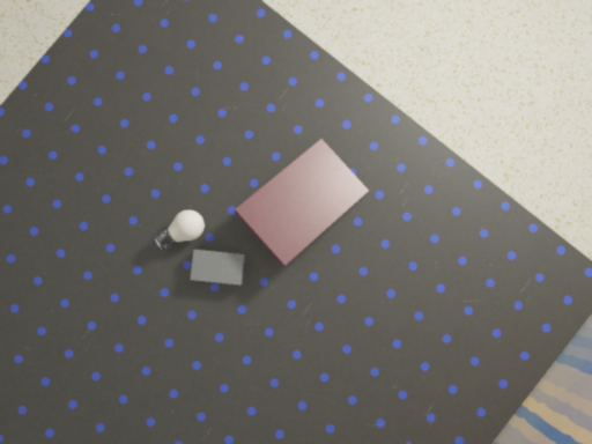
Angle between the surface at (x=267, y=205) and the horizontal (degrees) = 17
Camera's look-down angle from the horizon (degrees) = 86
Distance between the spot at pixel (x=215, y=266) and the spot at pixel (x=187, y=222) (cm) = 8
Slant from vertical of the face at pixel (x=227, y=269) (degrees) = 90
